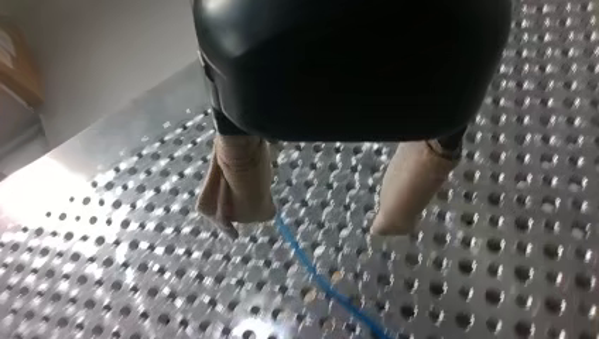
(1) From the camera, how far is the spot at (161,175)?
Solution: Looks like 319 millimeters.
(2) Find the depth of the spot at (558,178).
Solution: It's roughly 247 millimeters from the lens.
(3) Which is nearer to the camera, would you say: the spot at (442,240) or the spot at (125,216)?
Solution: The spot at (442,240), I think.
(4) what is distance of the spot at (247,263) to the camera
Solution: It's about 266 millimeters away.
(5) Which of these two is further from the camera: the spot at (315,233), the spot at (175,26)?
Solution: The spot at (175,26), it's more distant.
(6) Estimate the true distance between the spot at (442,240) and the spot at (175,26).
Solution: approx 1515 millimeters
